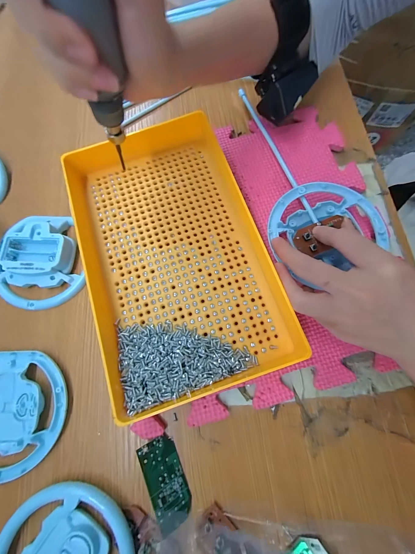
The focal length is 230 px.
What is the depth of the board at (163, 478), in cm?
18.3
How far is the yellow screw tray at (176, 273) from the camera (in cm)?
21.4
